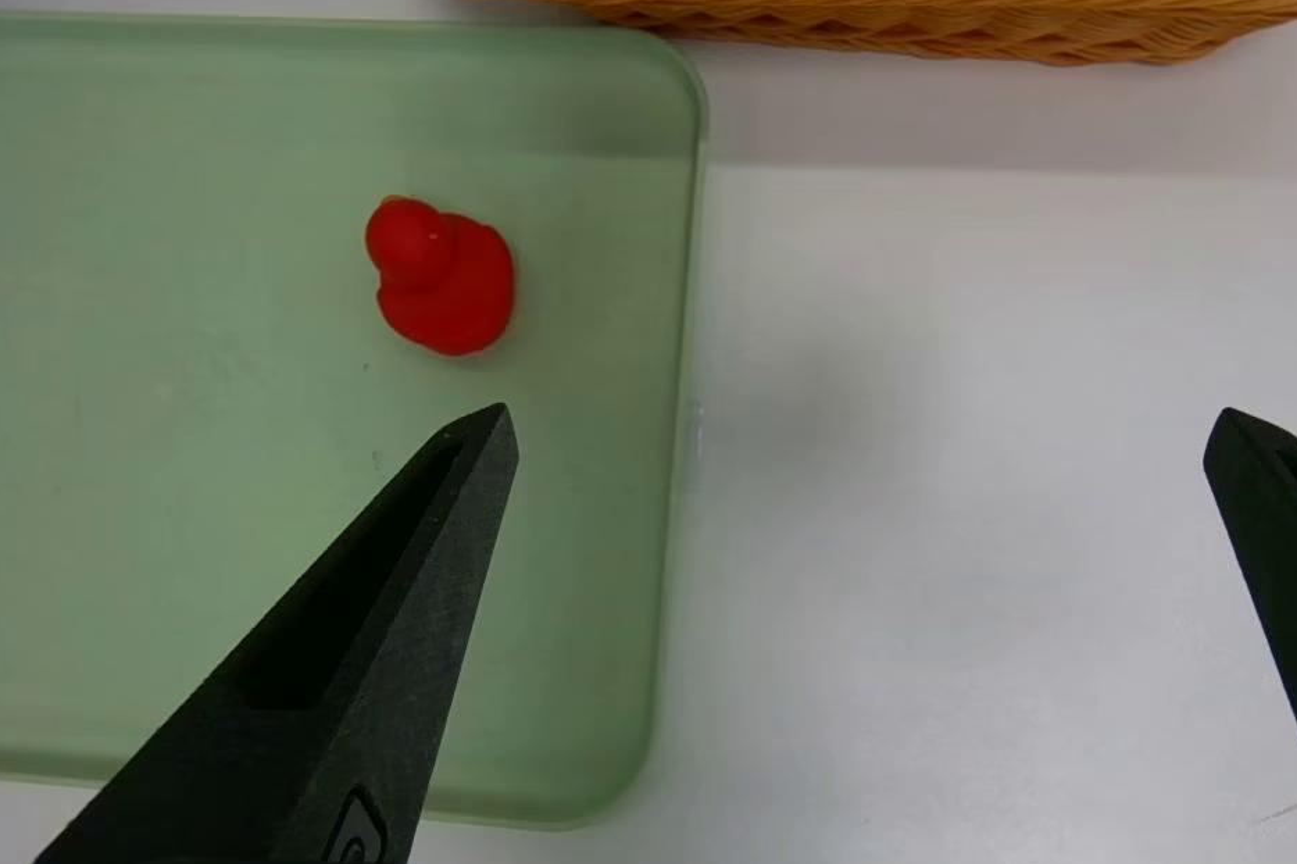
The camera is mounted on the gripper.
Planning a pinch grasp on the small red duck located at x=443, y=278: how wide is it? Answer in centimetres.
4.5 cm

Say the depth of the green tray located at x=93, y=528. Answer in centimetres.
31.3 cm

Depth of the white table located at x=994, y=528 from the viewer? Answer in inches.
11.7 in

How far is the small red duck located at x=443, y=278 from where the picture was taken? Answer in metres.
0.285 m

